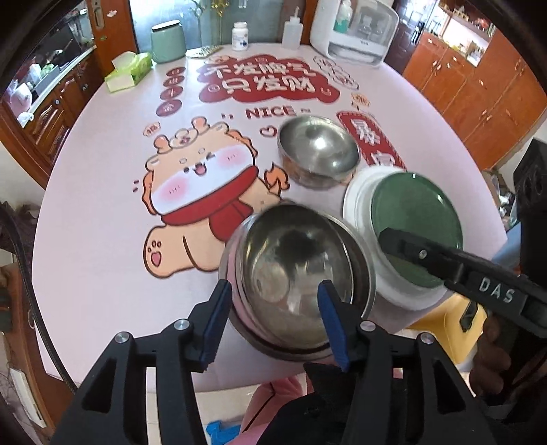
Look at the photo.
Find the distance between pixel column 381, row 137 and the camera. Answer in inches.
14.1 in
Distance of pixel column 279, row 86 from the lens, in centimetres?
38.8 cm
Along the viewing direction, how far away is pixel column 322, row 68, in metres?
0.461 m
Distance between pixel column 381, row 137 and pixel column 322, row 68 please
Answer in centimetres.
30.7 cm
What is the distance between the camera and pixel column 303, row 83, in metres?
0.406 m
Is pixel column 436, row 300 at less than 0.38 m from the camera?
yes
